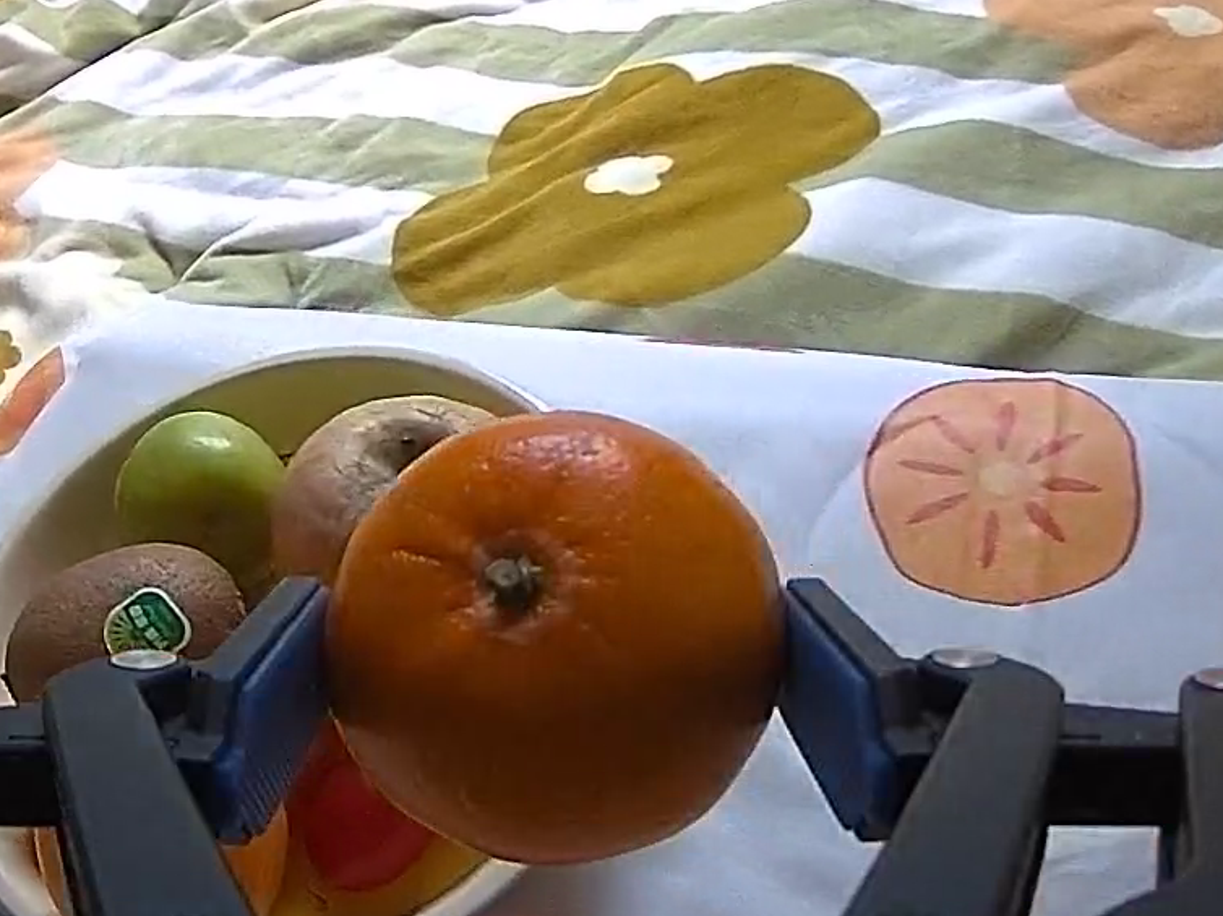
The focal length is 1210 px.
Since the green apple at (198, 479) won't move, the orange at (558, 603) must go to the left in the image to meet it.
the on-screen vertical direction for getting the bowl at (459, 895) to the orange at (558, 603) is up
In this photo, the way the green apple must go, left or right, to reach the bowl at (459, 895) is right.
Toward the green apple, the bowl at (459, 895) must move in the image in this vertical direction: up.
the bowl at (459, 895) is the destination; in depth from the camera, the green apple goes closer
